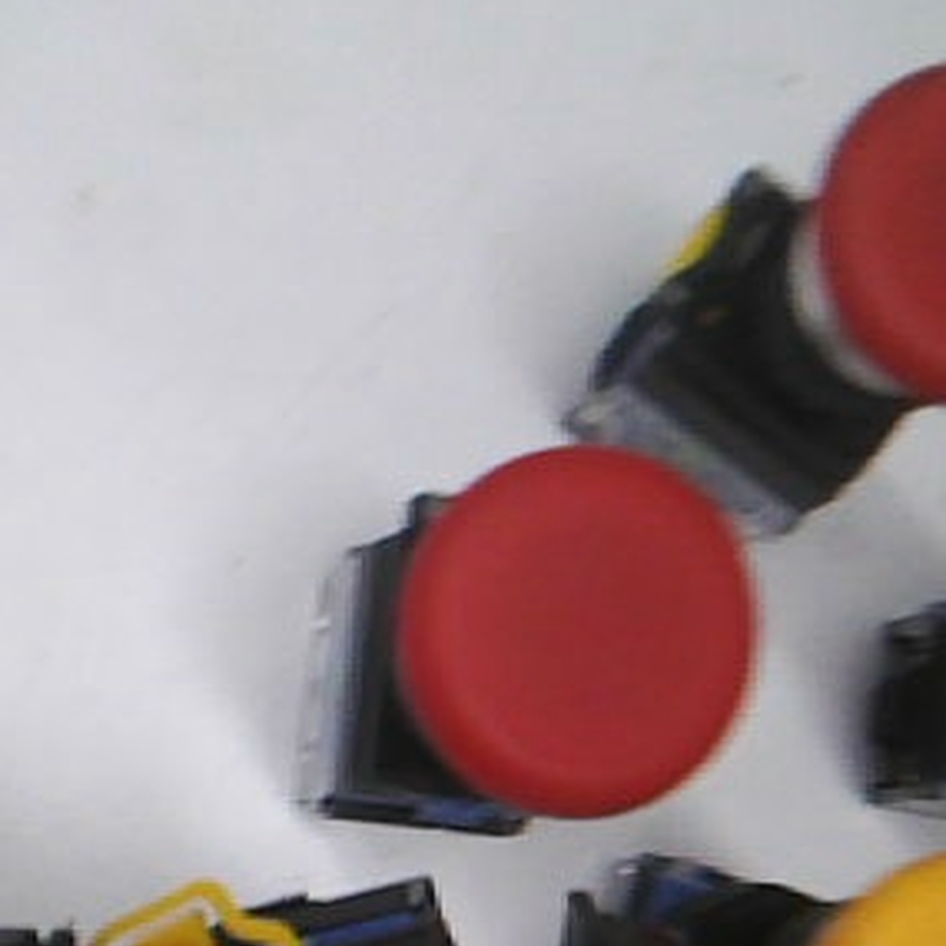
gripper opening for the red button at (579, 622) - 3.6 cm
